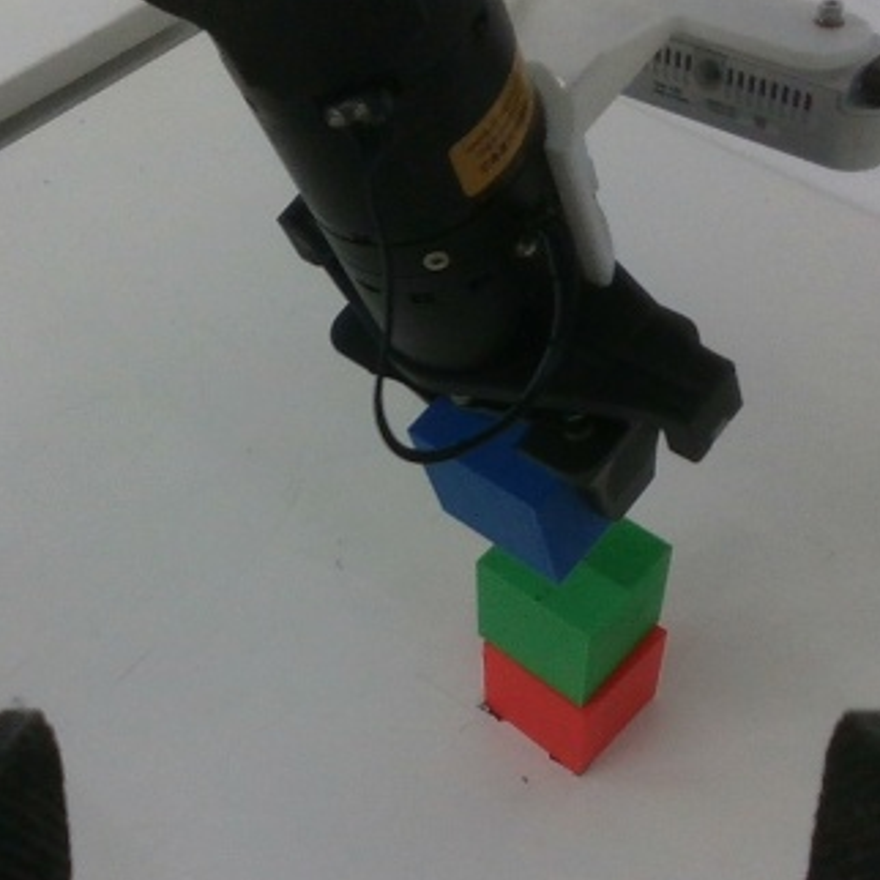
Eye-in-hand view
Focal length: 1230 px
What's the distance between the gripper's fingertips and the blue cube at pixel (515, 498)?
248 millimeters

